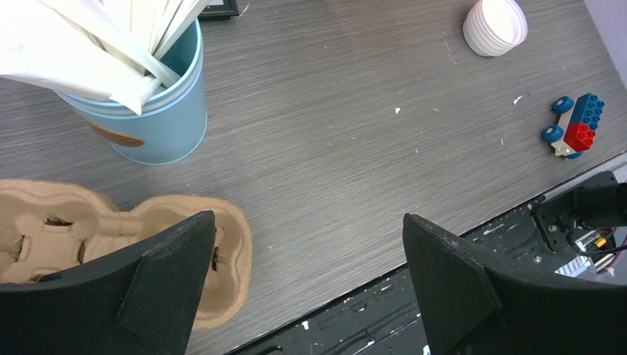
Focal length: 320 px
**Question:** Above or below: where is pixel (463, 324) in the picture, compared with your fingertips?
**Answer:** Below.

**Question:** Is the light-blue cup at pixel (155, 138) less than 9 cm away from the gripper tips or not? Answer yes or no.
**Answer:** No.

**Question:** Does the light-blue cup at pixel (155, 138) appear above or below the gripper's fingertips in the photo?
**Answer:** Above.

